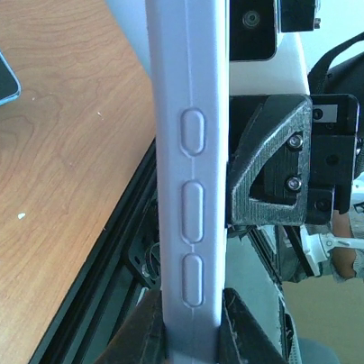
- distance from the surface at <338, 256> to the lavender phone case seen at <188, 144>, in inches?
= 60.6
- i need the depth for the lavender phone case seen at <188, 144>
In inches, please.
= 2.4
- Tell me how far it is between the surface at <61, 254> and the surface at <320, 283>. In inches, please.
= 139.7
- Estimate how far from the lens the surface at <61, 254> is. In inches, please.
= 13.0
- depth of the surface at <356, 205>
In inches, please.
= 19.2
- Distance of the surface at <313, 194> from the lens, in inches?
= 7.2
